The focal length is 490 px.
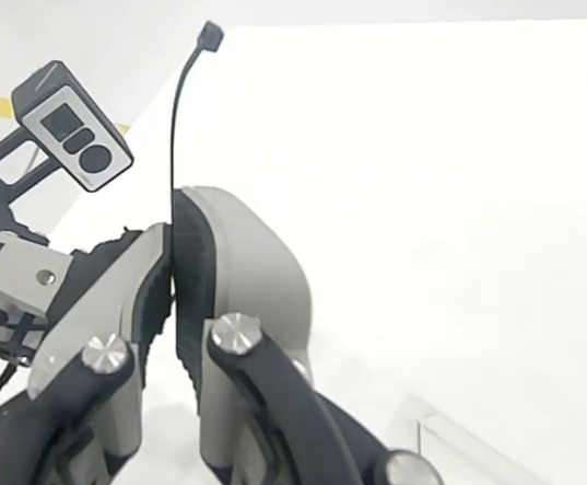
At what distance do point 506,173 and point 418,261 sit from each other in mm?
92

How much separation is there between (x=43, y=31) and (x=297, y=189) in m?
2.701

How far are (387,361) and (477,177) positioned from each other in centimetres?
15.5

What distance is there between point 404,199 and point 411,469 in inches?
13.10

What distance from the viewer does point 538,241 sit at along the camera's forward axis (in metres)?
0.356

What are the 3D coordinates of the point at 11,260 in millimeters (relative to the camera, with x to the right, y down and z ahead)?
(-96, 6, 149)

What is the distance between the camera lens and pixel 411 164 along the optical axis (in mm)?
414

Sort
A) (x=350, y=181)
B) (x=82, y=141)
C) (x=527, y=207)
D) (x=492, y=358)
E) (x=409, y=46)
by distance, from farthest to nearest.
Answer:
(x=409, y=46) > (x=350, y=181) > (x=527, y=207) > (x=492, y=358) > (x=82, y=141)

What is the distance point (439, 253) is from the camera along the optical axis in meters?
0.366

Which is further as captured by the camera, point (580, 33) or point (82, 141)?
point (580, 33)

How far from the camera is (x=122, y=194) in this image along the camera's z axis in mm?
479

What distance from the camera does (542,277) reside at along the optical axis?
34.3 cm

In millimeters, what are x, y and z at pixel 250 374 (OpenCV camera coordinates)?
(-8, 22, 82)

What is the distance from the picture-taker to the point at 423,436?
0.304m

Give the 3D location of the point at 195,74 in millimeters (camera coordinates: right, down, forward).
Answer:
(-121, -203, 566)

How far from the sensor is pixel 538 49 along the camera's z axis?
0.448 meters

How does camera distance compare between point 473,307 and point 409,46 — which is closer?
point 473,307

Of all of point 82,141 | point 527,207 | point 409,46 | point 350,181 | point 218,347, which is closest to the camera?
point 218,347

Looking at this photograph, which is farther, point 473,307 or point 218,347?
point 473,307

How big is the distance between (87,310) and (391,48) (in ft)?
1.553

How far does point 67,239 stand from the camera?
46.2 centimetres

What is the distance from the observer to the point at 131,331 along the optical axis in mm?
88

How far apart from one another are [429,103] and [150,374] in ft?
1.054
